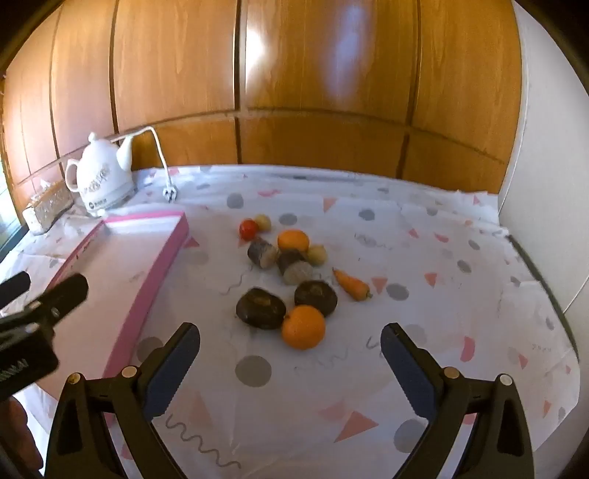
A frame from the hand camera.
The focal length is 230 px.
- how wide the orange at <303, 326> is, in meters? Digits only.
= 0.038
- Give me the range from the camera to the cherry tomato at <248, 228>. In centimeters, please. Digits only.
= 30.6
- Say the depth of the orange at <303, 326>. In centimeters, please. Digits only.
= 17.8
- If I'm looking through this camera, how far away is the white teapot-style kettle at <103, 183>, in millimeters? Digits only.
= 352
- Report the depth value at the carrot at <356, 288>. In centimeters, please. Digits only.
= 23.6
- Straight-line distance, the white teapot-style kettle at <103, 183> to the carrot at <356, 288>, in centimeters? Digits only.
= 53.1
